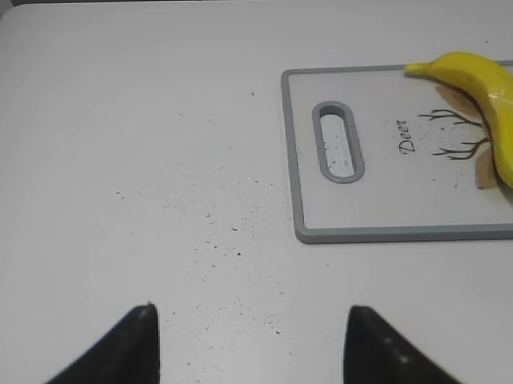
[INFO] required lateral move for the board at x=387, y=203: right
[INFO] the board at x=387, y=203 depth from viewpoint: 418 millimeters
